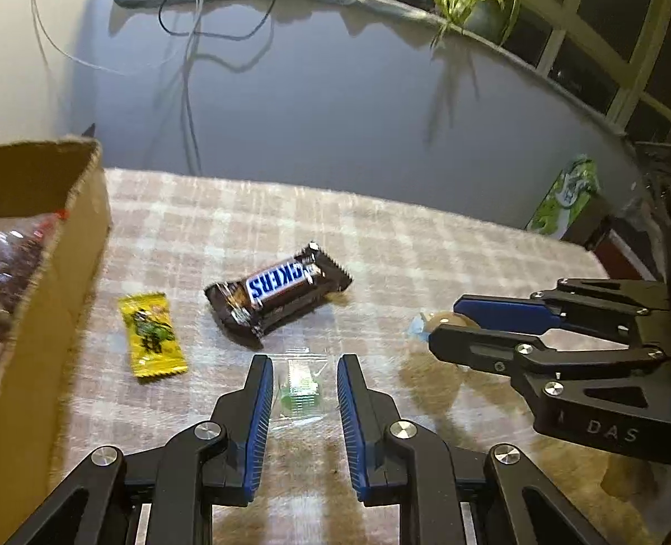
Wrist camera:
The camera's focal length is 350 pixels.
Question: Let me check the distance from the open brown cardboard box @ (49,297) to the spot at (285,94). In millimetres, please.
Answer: About 595 millimetres.

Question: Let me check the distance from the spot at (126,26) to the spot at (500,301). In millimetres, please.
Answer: About 697 millimetres.

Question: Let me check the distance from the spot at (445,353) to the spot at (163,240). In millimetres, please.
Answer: About 187 millimetres.

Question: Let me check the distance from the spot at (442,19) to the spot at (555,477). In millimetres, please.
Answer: About 693 millimetres.

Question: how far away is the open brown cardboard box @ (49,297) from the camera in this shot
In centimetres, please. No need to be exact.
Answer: About 11 centimetres.

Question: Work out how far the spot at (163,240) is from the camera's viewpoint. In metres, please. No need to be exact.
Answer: About 0.21 metres.

